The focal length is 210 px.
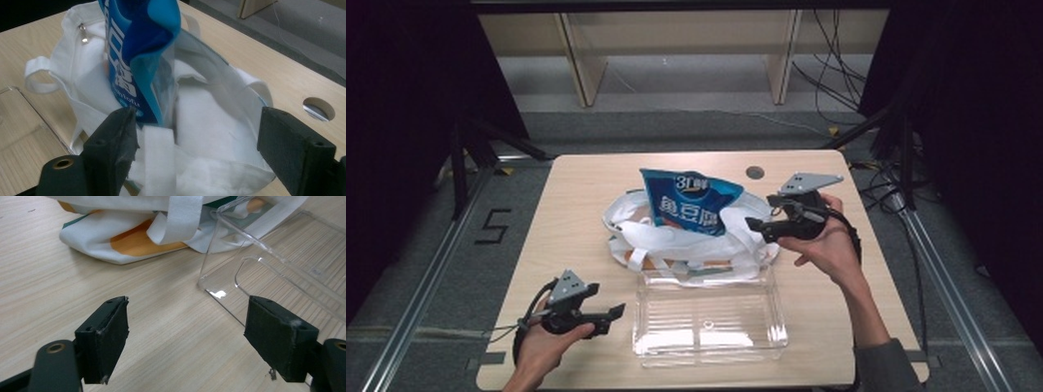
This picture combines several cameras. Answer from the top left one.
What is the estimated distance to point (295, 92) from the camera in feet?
1.162

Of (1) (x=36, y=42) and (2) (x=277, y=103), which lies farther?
(1) (x=36, y=42)

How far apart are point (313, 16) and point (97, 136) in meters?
2.045

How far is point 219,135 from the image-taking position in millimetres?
238

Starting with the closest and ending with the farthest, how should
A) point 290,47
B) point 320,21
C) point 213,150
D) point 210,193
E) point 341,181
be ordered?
point 341,181
point 210,193
point 213,150
point 290,47
point 320,21

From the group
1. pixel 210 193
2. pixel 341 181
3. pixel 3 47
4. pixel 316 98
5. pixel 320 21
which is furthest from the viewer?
pixel 320 21

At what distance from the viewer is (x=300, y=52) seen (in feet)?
4.474

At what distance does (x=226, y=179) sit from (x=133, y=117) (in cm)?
11.7

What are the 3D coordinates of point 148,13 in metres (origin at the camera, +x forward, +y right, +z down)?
(0.127, -0.015, -0.050)

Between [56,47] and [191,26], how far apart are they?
0.216 metres

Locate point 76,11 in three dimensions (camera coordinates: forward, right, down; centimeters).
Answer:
(32.6, -14.6, -13.0)

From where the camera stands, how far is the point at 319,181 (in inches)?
2.63

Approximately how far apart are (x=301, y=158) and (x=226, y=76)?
0.175 meters

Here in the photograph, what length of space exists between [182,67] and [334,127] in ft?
0.835

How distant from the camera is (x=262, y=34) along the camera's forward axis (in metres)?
1.475

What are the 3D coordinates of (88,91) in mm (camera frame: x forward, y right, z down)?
(215, -85, -7)

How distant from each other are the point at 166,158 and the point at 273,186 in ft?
0.572

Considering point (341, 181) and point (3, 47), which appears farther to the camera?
point (3, 47)

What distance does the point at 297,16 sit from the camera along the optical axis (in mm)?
1633

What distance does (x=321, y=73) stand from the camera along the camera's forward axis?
1.239 metres

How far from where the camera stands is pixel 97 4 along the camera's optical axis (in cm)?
32.5

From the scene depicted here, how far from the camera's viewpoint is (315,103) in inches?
13.79

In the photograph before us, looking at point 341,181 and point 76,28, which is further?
point 76,28
